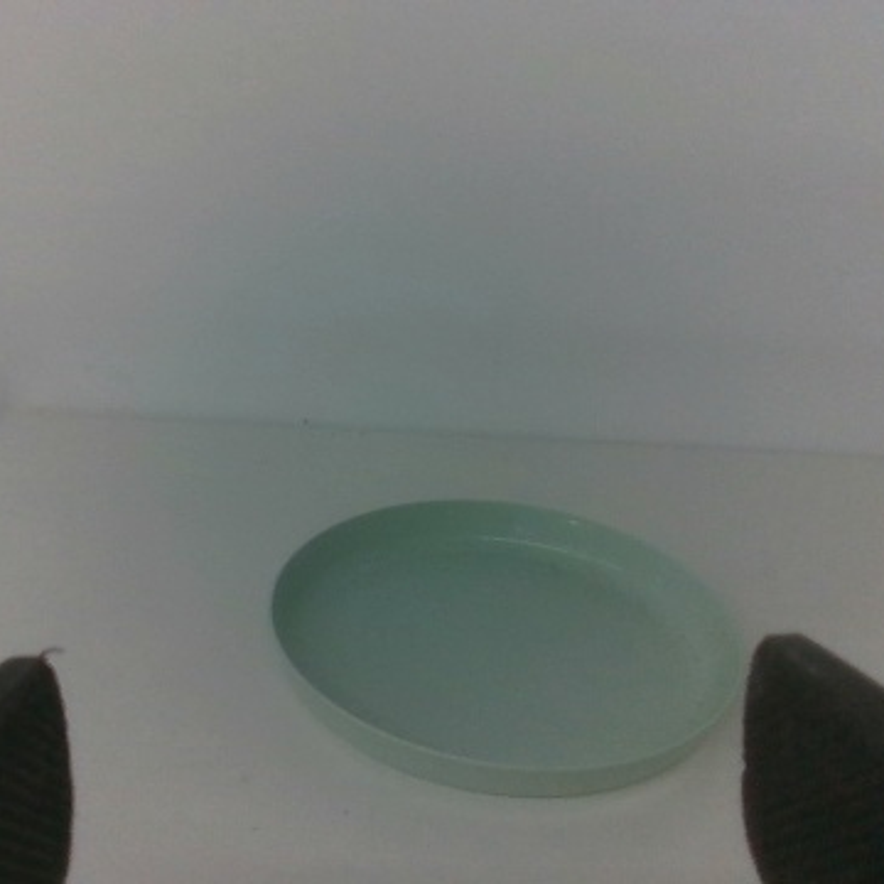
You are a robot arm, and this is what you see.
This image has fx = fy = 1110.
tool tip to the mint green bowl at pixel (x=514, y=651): 35.1 cm.
